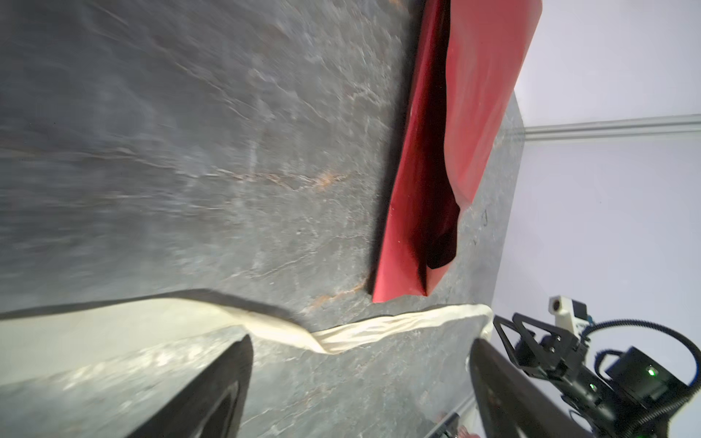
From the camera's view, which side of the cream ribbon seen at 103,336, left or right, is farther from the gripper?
left
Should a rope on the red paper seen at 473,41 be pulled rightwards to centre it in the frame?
no
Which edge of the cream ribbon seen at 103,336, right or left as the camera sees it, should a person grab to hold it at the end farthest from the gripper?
left
